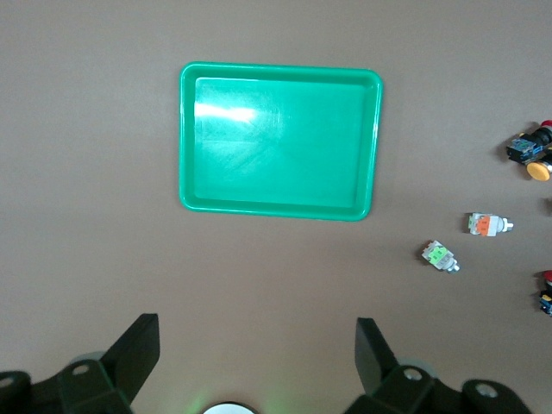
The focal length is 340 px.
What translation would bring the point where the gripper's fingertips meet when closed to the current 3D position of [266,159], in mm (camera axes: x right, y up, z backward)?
(-11, 154, -430)

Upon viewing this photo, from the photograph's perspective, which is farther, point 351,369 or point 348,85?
point 351,369

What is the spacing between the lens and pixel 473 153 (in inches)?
22.80

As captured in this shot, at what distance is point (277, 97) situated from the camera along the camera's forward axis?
57.3 cm

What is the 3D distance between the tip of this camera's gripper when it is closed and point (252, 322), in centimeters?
52.0

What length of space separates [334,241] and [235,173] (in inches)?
8.63

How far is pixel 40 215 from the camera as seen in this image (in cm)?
63.3

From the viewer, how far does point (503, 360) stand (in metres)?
0.652

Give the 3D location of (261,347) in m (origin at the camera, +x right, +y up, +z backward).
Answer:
(-0.034, -0.273, -0.668)

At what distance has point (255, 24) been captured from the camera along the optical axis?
55.3 cm

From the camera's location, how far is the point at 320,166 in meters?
0.592

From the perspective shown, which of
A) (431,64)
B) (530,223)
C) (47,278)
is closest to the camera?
(431,64)

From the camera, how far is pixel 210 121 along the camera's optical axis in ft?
1.921

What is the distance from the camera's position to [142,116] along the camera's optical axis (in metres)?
0.590

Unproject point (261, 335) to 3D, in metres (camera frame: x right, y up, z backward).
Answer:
(-0.034, -0.249, -0.663)

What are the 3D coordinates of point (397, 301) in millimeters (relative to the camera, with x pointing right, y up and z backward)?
(227, -174, -638)

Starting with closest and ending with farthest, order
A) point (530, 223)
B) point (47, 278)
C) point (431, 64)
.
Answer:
point (431, 64)
point (530, 223)
point (47, 278)

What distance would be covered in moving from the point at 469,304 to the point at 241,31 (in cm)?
64.7

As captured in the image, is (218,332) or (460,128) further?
(218,332)

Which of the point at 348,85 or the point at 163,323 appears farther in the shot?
the point at 163,323

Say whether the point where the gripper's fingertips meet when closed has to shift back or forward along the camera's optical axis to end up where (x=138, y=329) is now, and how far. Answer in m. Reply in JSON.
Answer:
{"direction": "back", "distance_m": 0.033}

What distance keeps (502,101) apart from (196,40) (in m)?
0.527

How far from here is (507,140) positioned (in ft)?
1.876

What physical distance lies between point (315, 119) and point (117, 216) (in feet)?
1.333

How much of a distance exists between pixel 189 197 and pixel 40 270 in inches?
13.69

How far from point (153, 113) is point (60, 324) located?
47.2 cm

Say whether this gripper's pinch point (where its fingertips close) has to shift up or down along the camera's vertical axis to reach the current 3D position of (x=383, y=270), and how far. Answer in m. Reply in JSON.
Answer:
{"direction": "down", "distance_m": 0.050}
